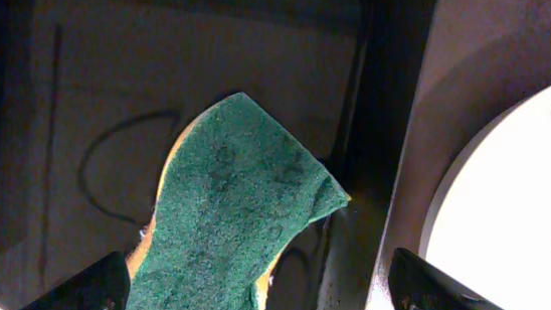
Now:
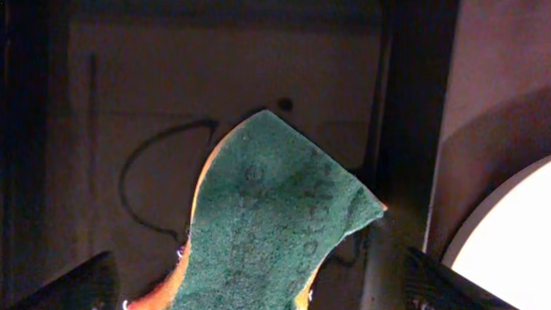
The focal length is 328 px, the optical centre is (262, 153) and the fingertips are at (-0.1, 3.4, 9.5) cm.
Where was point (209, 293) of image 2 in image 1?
[171, 273]
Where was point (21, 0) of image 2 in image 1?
out of view
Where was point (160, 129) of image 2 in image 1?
[126, 115]
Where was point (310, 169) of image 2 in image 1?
[280, 155]
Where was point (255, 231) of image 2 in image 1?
[221, 213]
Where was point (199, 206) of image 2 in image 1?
[167, 184]
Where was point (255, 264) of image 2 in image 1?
[220, 245]
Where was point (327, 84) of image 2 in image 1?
[302, 77]
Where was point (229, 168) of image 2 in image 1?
[200, 148]
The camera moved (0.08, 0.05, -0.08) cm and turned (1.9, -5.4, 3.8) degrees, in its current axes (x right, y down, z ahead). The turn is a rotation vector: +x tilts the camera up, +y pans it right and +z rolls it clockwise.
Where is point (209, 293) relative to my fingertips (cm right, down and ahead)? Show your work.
In image 1: (171, 273)
Lens distortion: small
Without the rotation = (171, 273) rotated by (-1.9, 5.4, -3.8) degrees = (211, 288)
Shift in y = 288 - 293 = -5 px, too small to triangulate
Depth by eye ~ 13.1 cm
Right of the camera = (x - centre x) * depth / focal length = (209 - 262) * 13.1 / 328 = -2.1 cm
Down from the camera = (y - centre y) * depth / focal length = (293 - 153) * 13.1 / 328 = 5.6 cm
From the fingertips = (right, down, depth) - fingertips = (-2.1, 5.6, 13.1) - (-0.1, 3.4, 9.5) = (-2.0, 2.2, 3.6) cm
If I closed now, would that point be between the fingertips? no
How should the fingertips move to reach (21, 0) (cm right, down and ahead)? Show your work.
In image 1: out of view, so can't triangulate
Depth by eye ~ 14.9 cm
Right of the camera ~ -11.1 cm
Down from the camera ~ -7.0 cm
From the fingertips = (right, down, depth) - fingertips = (-11.1, -7.0, 14.9) - (-0.1, 3.4, 9.5) = (-11.0, -10.4, 5.4) cm
If I closed now, would that point be between the fingertips? no
